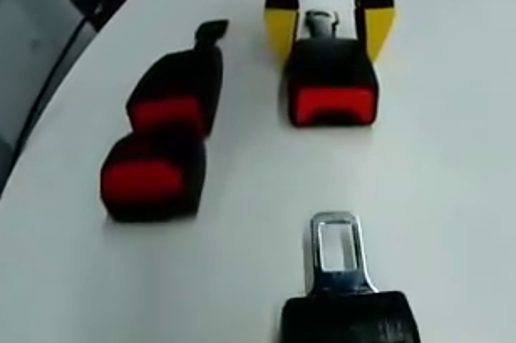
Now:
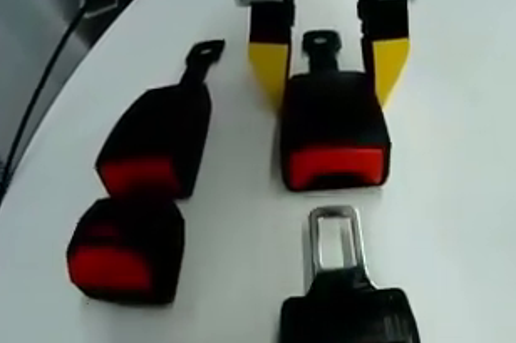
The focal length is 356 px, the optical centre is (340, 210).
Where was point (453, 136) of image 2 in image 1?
[431, 91]
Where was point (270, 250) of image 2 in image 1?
[280, 172]
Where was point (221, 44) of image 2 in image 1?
[226, 23]
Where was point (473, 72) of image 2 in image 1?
[447, 45]
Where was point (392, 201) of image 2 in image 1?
[382, 136]
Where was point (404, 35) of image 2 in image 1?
[390, 6]
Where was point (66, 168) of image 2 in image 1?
[86, 122]
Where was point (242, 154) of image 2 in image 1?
[251, 103]
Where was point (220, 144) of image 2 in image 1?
[232, 97]
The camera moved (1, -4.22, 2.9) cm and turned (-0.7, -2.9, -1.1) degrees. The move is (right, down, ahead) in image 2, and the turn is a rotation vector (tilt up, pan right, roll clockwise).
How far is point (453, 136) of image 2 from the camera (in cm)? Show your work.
Match in image 1: (431, 91)
Lens distortion: too large to triangulate
Estimated depth ≈ 20.7 cm
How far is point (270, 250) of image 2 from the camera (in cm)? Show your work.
Match in image 1: (280, 172)
Lens distortion: small
Without the rotation = (280, 172) rotated by (0.7, 2.9, 1.1) degrees = (299, 167)
Parallax in y = 167 − 250 = -83 px
Pixels from centre = 167 − 210 = -43 px
Depth = (focal length × move down − pixels from centre × move ahead) / parallax = (356 × (-4.22) − (-43) × 2.9) / (-83) = (-1502.32 − (-124.7)) / (-83) = -1377.62 / (-83) = 16.6 cm
